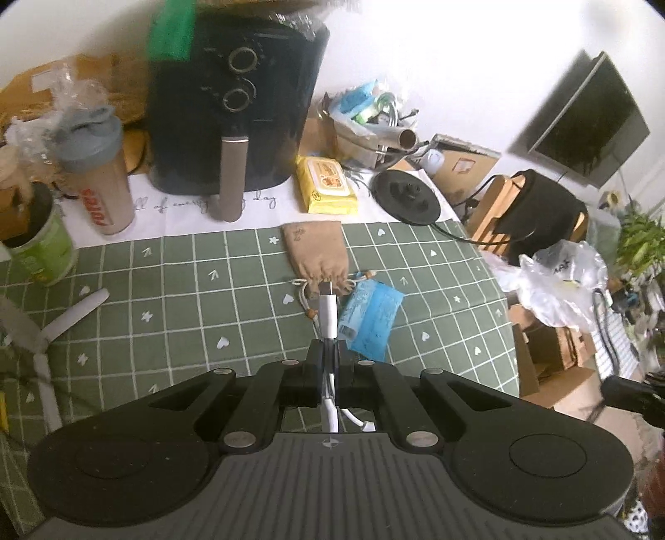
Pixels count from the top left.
1. Printing this photo line by line beginning at the top, would the shaker bottle @ (86, 145) start printing earlier than the blue soft packet @ (368, 315)?
yes
2. Which of the shaker bottle @ (86, 145) or the blue soft packet @ (368, 315) could be slid left, as the camera sees it, without getting any closer to the other?
the shaker bottle
3. If the shaker bottle @ (86, 145) were exchanged with the blue soft packet @ (368, 315), would the shaker bottle @ (86, 145) have to travel leftward in the camera's view?
no
